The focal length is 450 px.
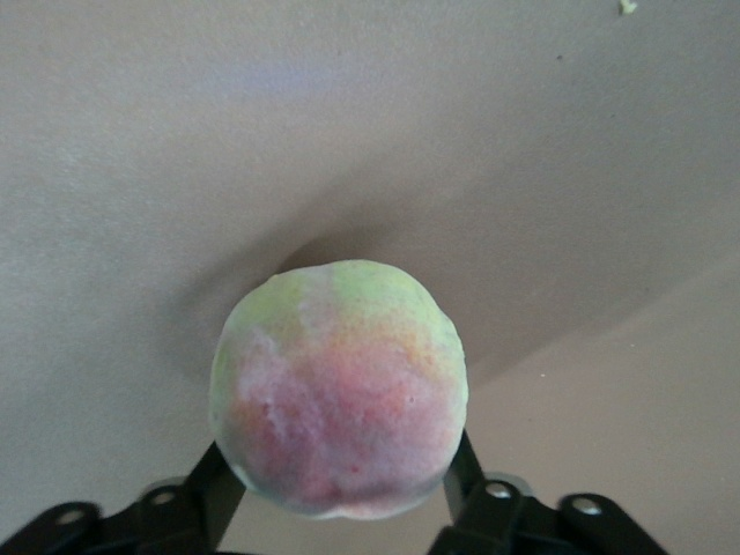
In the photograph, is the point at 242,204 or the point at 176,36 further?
the point at 242,204

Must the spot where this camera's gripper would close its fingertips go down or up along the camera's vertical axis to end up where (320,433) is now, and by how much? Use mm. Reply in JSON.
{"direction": "up", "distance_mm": 23}

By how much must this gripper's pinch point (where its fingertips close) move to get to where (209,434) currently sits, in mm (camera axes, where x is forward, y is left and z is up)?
(11, 53, -1)

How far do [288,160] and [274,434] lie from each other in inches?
3.18

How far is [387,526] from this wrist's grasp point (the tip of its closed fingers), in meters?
0.078

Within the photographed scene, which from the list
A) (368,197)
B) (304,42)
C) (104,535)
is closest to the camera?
(104,535)

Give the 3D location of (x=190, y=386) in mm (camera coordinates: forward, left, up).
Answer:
(166, 68, -40)

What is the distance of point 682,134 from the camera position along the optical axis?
0.503 feet

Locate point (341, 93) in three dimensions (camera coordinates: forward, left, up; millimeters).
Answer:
(133, 9, 56)

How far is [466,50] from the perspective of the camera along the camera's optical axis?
0.438ft

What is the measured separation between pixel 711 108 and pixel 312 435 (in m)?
0.167

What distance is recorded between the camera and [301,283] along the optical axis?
0.393ft

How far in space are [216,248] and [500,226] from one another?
97mm

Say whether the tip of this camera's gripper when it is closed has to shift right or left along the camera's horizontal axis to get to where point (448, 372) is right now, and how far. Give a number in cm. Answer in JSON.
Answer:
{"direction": "right", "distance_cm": 3.1}

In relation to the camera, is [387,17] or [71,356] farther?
[71,356]

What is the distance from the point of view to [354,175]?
0.472ft

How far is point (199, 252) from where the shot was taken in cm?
14.6

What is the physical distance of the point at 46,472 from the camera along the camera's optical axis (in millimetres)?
173

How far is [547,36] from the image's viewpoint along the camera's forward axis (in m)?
0.135

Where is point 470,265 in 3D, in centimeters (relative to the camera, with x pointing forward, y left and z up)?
(16.2, -3.5, 0.5)

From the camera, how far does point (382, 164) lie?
0.472ft

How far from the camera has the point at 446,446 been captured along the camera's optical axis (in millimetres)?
117

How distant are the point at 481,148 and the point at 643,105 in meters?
0.056

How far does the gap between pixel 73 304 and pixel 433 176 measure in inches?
5.00

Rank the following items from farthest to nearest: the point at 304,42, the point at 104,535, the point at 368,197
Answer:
1. the point at 368,197
2. the point at 304,42
3. the point at 104,535

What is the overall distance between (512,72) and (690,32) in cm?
5.9
